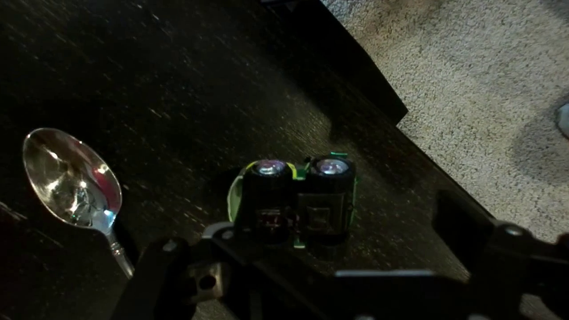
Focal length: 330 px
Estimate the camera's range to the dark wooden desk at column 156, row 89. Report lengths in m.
roughly 0.224 m
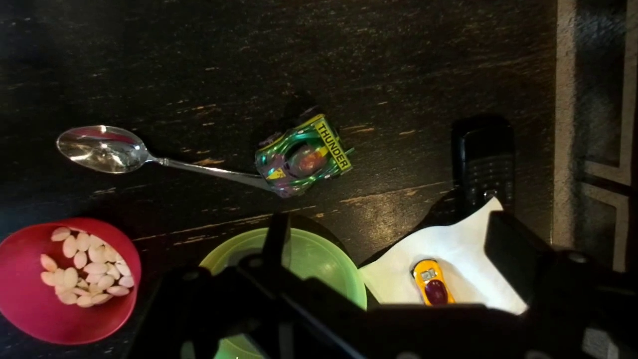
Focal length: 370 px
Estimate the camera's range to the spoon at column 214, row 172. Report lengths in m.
roughly 0.351 m
